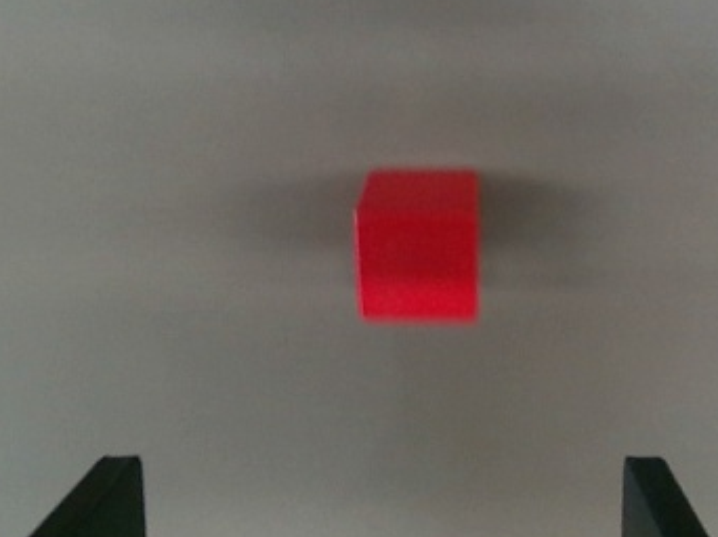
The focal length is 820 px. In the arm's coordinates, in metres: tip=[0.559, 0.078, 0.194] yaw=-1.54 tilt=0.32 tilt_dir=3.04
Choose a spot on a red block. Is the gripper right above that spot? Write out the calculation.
Red block: at (414, 212)
Spot straight below the gripper: (431, 133)
Error right in the picture ≈ -0.004 m
Error up in the picture ≈ -0.013 m
Picture right, in the arm's axes = (cos(yaw), sin(yaw)) = (cos(-1.54), sin(-1.54)) = (0.031, -1.000)
Picture up, in the arm's axes = (-sin(yaw), cos(yaw)) = (1.000, 0.031)
Move = error right · picture right + error up · picture up = -0.004 · (0.031, -1.000) + (-0.013) · (1.000, 0.031) = (-0.013, 0.004) m
Target = tip + move = (0.559, 0.078) + (-0.013, 0.004) = (0.546, 0.082) m
Length of the move = √((-0.013)² + 0.004²) = 0.014 m
Lined up (within 0.02 m)? 0.014 < 0.02, so yes
